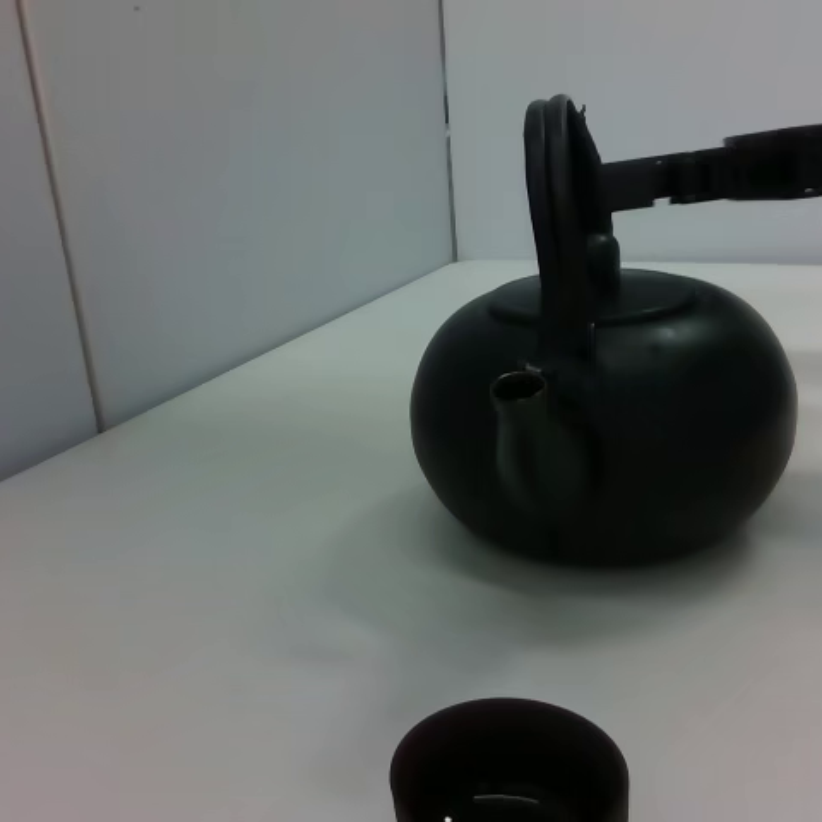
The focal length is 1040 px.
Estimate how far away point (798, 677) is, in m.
0.29
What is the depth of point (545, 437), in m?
0.32
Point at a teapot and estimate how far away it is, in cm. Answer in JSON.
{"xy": [613, 430], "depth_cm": 32.6}
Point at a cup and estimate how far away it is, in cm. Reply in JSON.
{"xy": [509, 778], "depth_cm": 23.6}
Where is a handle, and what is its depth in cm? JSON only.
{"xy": [557, 208], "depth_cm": 32.9}
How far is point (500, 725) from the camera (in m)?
0.23
